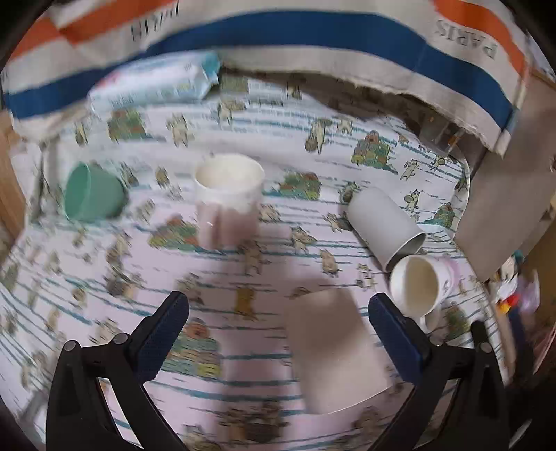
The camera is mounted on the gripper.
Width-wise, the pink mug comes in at 0.07 metres.
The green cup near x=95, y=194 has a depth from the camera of 0.23 metres.
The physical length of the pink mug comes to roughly 0.12 metres.
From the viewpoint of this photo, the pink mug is 0.26 metres away.
